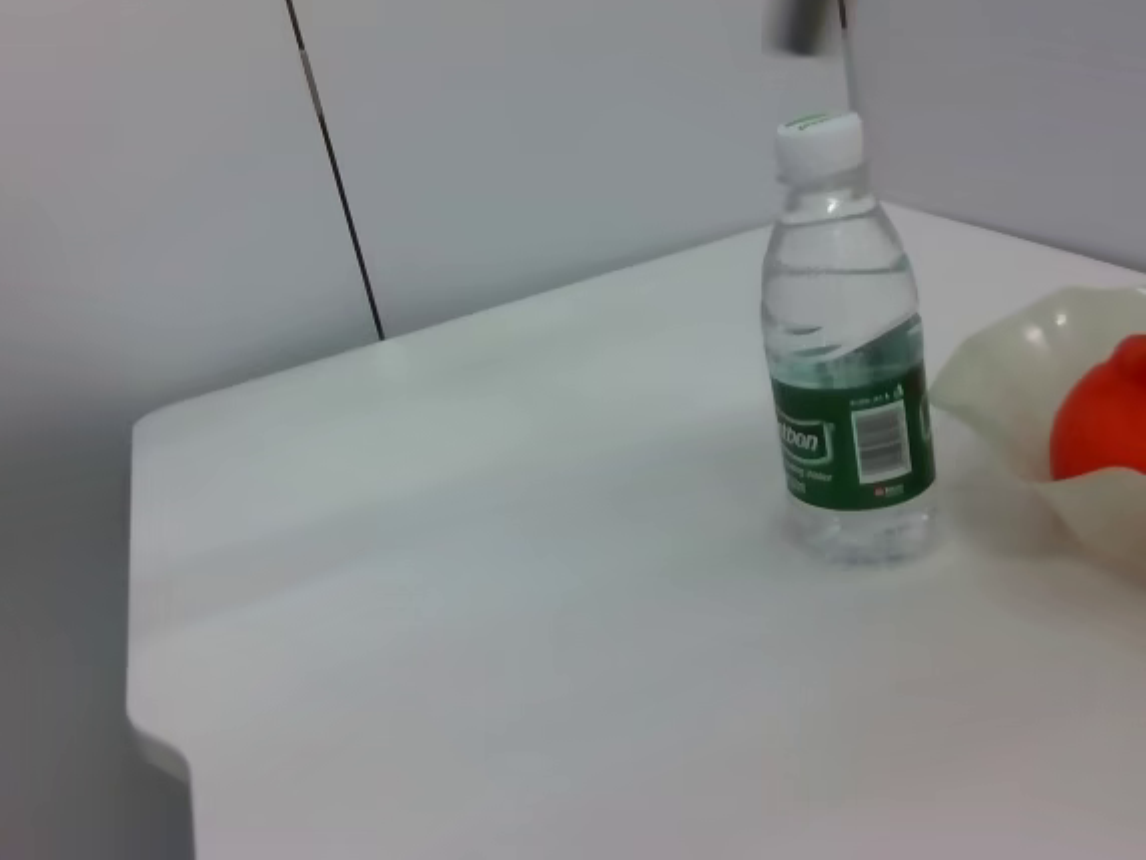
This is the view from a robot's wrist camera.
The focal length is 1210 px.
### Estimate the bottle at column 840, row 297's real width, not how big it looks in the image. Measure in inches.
About 2.3 in.

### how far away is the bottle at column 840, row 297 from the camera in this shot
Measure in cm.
About 45.4 cm.

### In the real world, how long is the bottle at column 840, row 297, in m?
About 0.177 m.

